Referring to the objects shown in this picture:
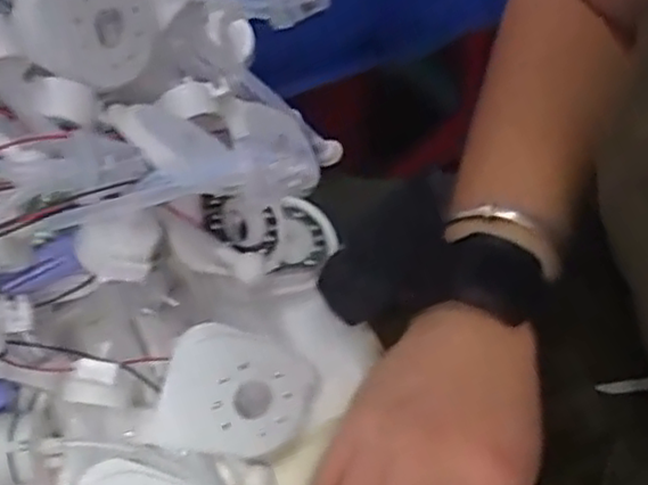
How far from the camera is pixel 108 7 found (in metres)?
0.281

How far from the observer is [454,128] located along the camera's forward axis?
0.991 meters

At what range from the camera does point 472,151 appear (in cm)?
34.7

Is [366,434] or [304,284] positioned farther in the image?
[304,284]

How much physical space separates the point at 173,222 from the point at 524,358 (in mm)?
145

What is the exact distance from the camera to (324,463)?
0.286m

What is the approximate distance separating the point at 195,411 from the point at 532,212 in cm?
16.4

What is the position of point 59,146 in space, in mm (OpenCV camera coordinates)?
(-89, -32, 252)

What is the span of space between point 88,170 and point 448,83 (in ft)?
2.515

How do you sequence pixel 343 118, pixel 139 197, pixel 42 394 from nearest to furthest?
pixel 139 197 → pixel 42 394 → pixel 343 118

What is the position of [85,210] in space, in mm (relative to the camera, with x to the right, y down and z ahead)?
(-82, -11, 258)

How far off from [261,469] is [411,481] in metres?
0.066

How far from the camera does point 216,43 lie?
0.350m

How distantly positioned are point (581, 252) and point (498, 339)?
9.1 centimetres

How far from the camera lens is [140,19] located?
29.4 centimetres

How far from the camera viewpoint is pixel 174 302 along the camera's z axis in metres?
0.322

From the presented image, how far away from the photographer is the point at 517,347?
0.967 feet

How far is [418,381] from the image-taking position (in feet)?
0.936

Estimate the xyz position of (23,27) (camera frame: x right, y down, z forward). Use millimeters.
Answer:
(-103, -74, 257)

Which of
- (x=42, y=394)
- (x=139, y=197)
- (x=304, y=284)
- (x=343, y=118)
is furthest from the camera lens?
(x=343, y=118)

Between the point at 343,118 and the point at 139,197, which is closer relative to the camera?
the point at 139,197

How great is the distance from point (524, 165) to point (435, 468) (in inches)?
5.42

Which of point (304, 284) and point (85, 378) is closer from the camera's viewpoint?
point (85, 378)
